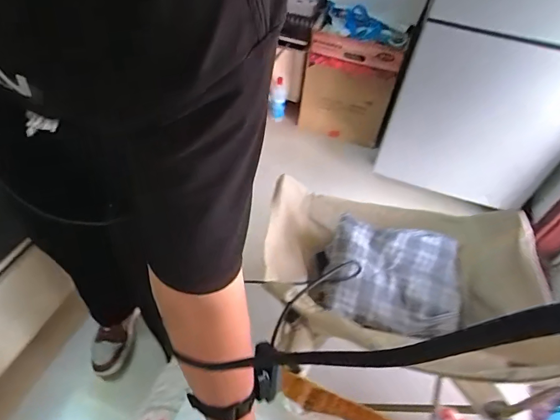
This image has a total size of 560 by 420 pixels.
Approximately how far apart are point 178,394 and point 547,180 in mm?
1487

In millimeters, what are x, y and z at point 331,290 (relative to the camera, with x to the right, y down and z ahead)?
(114, 180, 888)

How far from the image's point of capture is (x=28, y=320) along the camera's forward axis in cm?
106.7

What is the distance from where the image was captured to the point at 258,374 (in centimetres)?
44.6

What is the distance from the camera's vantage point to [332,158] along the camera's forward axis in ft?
6.322

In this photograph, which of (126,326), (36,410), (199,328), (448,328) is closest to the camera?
(199,328)

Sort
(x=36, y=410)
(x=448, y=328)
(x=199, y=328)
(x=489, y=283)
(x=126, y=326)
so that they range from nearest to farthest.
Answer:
1. (x=199, y=328)
2. (x=448, y=328)
3. (x=489, y=283)
4. (x=126, y=326)
5. (x=36, y=410)

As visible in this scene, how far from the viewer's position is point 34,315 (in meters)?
1.079

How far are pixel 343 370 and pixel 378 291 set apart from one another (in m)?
0.312

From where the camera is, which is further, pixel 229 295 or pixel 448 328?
pixel 448 328

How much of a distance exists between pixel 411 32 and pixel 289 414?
132.9cm

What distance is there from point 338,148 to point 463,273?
1.008 m

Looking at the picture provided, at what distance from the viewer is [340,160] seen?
74.70 inches

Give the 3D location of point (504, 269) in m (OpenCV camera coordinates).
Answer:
(0.538, 0.143, 0.974)

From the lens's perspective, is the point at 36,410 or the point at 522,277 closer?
the point at 522,277

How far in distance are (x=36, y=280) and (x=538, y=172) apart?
168.3cm

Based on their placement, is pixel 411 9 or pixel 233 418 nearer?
pixel 233 418

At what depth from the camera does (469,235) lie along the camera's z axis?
1068 millimetres

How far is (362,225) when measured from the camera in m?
0.951

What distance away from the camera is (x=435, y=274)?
940 mm

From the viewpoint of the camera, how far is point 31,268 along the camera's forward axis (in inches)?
38.25

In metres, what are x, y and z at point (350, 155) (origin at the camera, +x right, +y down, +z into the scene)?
(0.330, -0.253, 1.866)

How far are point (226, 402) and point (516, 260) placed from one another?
836 millimetres
